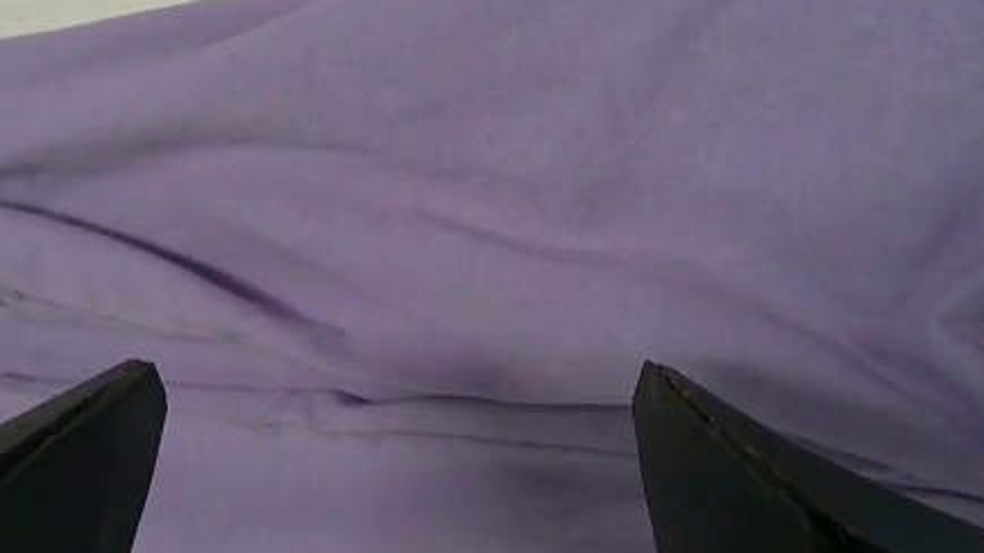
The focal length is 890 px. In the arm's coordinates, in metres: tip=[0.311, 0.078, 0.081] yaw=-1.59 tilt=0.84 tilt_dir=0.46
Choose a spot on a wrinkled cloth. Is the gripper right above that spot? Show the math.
Wrinkled cloth: at (781, 114)
Going straight down, the gripper lands at: (545, 313)
Offset right in the picture ~ 0.050 m
Offset up in the picture ~ 0.046 m
Picture right, in the arm's axes = (cos(yaw), sin(yaw)) = (cos(-1.59), sin(-1.59)) = (-0.019, -1.000)
Picture up, in the arm's axes = (-sin(yaw), cos(yaw)) = (1.000, -0.019)
Move = offset right * picture right + offset up * picture up = 0.050 * (-0.019, -1.000) + 0.046 * (1.000, -0.019) = (0.045, -0.051) m
New position = tip + move = (0.311, 0.078) + (0.045, -0.051) = (0.356, 0.027) m
Distance to move = sqrt(0.045**2 + (-0.051)**2) = 0.068 m
Lined up (within 0.02 m)? 0.068 >= 0.02, so no
